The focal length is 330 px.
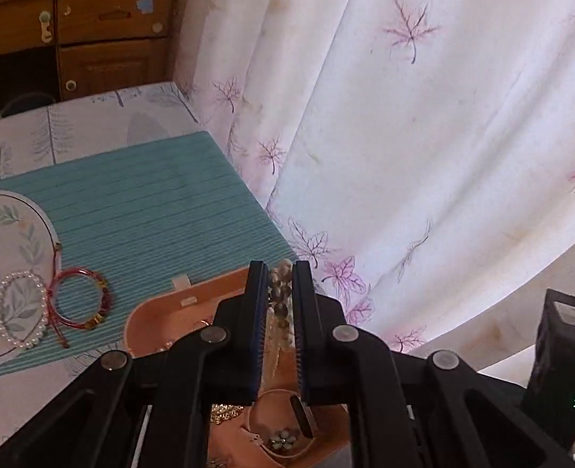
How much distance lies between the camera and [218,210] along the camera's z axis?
1.201 feet

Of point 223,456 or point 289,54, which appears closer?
point 223,456

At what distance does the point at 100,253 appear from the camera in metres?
0.290

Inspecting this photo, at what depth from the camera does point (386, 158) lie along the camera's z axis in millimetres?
364

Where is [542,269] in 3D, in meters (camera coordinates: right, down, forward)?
(0.218, 0.041, 0.218)

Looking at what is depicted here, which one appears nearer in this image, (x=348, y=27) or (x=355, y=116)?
(x=348, y=27)

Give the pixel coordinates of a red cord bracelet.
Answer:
[80,304]

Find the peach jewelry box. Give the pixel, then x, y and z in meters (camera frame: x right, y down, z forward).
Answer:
(162,315), at (-0.111, 0.076, 0.273)

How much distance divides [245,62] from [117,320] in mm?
534

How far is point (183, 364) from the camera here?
0.230 ft

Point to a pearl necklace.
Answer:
(280,272)

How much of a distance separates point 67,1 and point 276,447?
96.6 cm

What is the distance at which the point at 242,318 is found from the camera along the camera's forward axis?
0.304 feet

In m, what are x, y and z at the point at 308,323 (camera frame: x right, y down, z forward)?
(0.006, 0.026, 0.091)

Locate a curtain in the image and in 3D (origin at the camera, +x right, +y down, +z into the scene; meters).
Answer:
[449,86], at (0.168, -0.143, 0.278)

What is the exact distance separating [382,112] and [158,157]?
0.907ft

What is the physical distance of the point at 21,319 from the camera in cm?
22.2

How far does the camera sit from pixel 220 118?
2.297ft

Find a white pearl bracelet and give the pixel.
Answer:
(18,310)

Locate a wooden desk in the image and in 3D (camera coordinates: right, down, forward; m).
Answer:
[24, 33], at (-0.691, -0.481, 0.513)

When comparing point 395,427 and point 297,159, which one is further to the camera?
point 297,159

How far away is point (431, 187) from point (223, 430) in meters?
0.329

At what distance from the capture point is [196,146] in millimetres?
411
